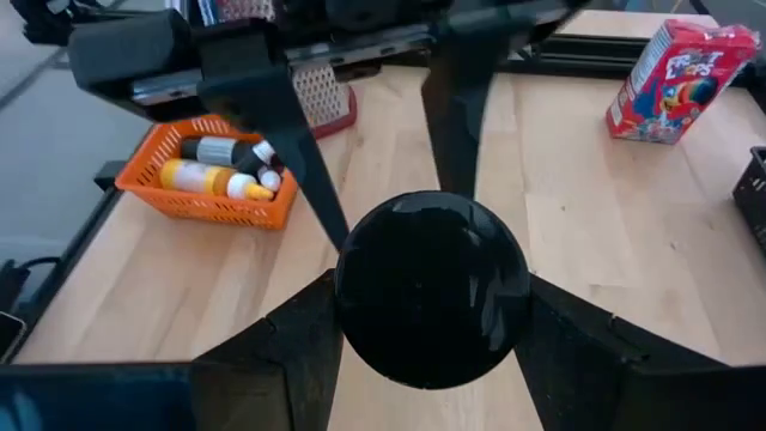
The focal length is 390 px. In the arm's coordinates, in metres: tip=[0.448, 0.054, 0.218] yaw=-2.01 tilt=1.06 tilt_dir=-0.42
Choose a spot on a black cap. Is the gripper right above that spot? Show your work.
Black cap: at (431, 291)
Spot straight below the gripper: (422, 283)
Gap right in the image: about 0.000 m
Gap up in the image: about -0.012 m
Image right, in the arm's axes = (cos(yaw), sin(yaw)) = (cos(-2.01), sin(-2.01)) = (-0.425, -0.905)
Image up, in the arm's axes = (-sin(yaw), cos(yaw)) = (0.905, -0.425)
Move = gap right * image right + gap up * image up = 0.000 * (-0.425, -0.905) + (-0.012) * (0.905, -0.425) = (-0.011, 0.005) m
New position = tip + move = (0.448, 0.054) + (-0.011, 0.005) = (0.437, 0.059) m
Length of the move = sqrt((-0.011)^2 + 0.005^2) = 0.012 m
Lined up (within 0.02 m)? 0.012 < 0.02, so yes
